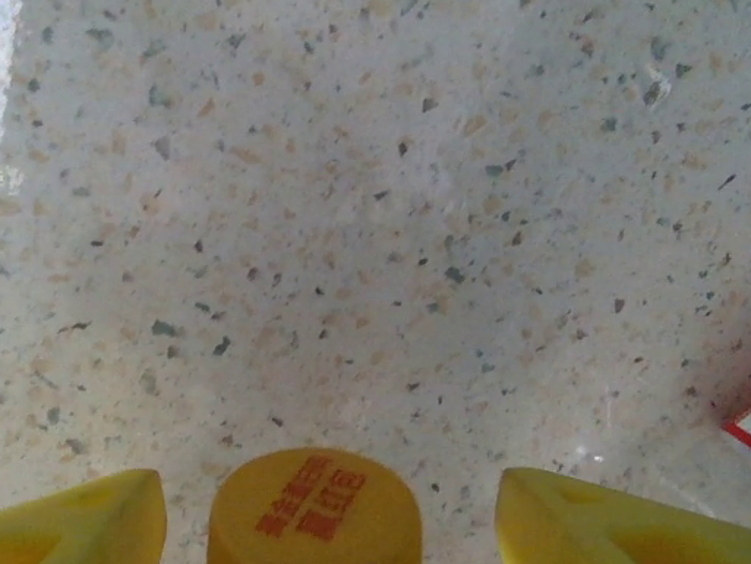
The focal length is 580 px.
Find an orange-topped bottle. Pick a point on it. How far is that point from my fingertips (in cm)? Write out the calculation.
Where the fingertips would meet: at (329, 495), depth ~ 9.3 cm
Orange-topped bottle: at (314, 526), depth ~ 7.7 cm
Ahead = object depth - fingertip depth = 7.7 - 9.3 = -1.6 cm
Right of the fingertips ~ -0.2 cm
Down from the fingertips ~ -0.2 cm
Distance = sqrt(ahead**2 + right**2 + down**2) = sqrt((-1.6)**2 + (-0.2)**2 + (-0.2)**2) = 1.6 cm
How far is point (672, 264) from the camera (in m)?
0.111
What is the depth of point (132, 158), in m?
0.093
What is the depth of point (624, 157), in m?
0.103
